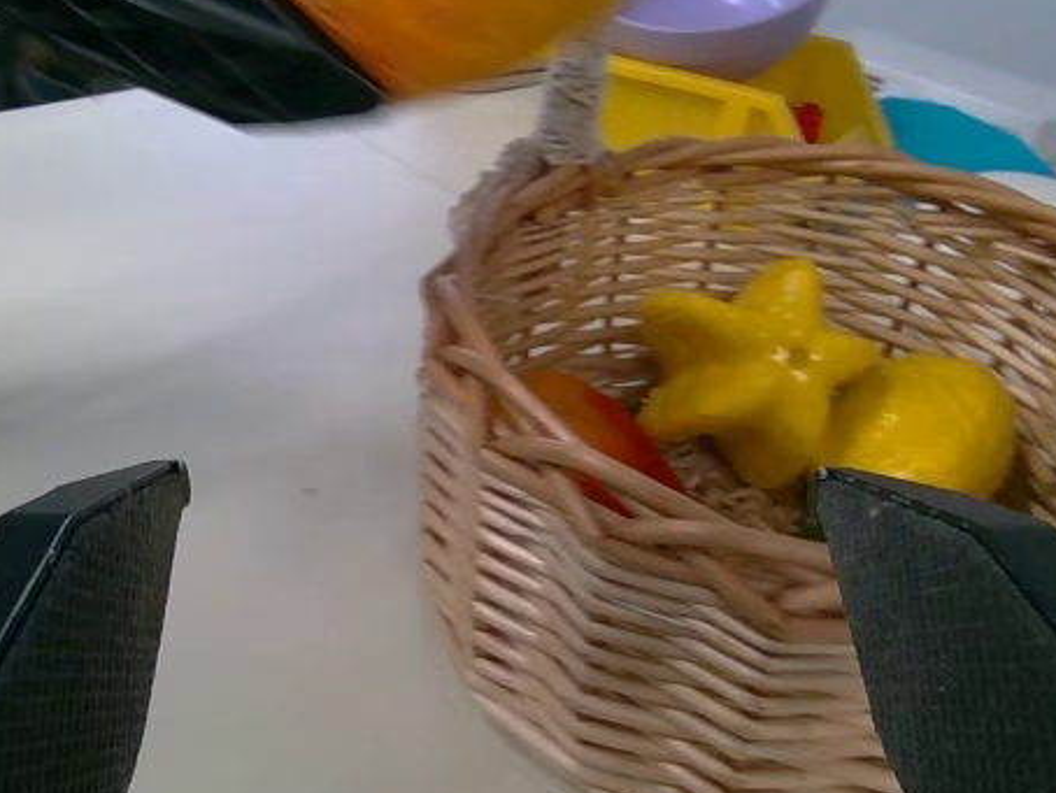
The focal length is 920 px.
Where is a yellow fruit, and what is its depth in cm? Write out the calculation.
Pixel: (929, 417)
Endpoints: (838, 400), (1016, 437)
Size in pixels = √((1016 − 838)² + (437 − 400)²) = 182 px
Actual size ≈ 5.5 cm
Depth = focal length × actual size ÷ size in pixels = 920 × 5.5 ÷ 182 = 27.8 cm
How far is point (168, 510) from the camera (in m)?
0.098
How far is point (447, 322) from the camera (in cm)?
21.6
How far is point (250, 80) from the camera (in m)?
0.177
